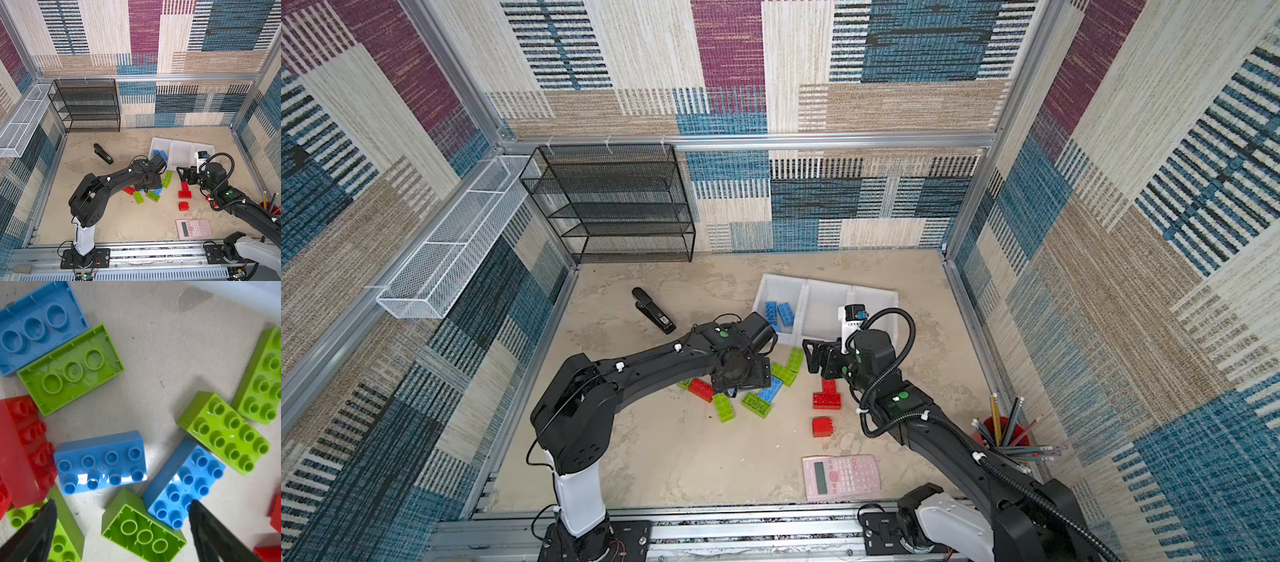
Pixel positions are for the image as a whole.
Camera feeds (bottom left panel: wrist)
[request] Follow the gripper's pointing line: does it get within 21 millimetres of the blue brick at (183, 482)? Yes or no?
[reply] No
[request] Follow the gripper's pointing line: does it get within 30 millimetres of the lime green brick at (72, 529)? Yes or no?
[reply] No
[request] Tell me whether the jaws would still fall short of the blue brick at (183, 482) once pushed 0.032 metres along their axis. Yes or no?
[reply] No
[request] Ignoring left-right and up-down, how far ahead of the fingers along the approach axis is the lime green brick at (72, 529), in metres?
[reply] 0.017 metres
